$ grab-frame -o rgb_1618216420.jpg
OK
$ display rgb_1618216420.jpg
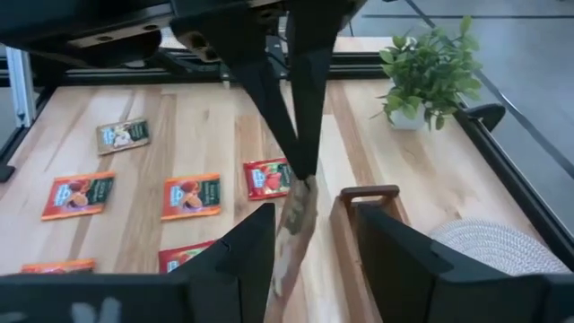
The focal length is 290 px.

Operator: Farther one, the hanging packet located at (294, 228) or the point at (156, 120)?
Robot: The point at (156, 120) is more distant.
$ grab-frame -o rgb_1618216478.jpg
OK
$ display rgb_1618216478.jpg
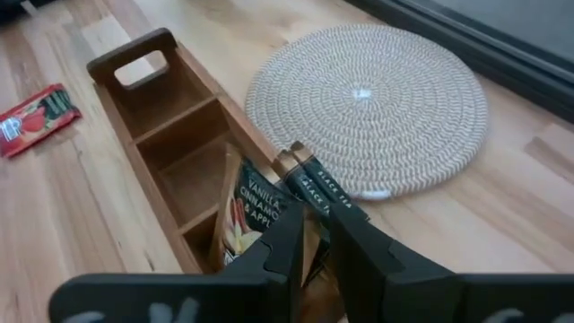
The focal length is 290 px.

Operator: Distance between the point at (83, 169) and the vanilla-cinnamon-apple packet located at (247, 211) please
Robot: roughly 192mm
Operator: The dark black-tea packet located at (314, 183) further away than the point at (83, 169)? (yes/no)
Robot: no
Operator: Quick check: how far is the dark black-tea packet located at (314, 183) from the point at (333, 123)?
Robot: approx 106mm
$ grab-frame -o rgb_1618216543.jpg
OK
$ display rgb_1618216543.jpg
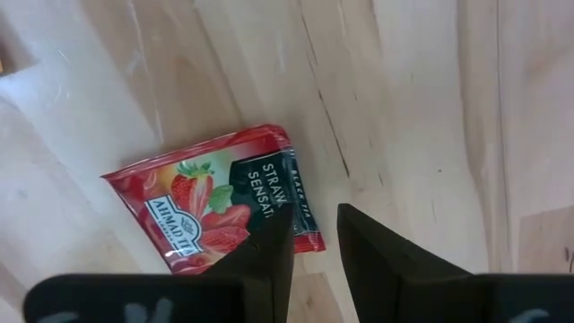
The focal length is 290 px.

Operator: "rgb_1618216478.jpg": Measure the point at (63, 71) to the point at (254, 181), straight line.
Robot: approx 324mm
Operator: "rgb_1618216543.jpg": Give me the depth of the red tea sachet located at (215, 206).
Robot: The depth is 120mm.
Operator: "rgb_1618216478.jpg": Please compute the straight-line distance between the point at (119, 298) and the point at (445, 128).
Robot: Around 238mm.
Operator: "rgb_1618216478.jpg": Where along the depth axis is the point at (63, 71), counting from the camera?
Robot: It's roughly 325mm from the lens.
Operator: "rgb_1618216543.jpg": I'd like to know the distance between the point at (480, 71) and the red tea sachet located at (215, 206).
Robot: approx 109mm
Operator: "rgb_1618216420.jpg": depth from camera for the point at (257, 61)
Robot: That's 113mm.
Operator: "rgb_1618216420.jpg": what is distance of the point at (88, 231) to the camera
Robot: The point at (88, 231) sits about 353mm away.
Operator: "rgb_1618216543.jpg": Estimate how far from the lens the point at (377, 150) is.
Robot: The depth is 112mm.
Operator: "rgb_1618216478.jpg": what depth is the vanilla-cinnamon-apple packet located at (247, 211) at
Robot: I'd say 136mm.
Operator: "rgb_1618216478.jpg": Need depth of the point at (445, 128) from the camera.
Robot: The point at (445, 128) sits about 222mm away.
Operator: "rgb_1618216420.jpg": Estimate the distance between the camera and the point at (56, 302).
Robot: Somewhere near 36mm.
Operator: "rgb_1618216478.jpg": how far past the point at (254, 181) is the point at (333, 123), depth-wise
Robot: by 102mm
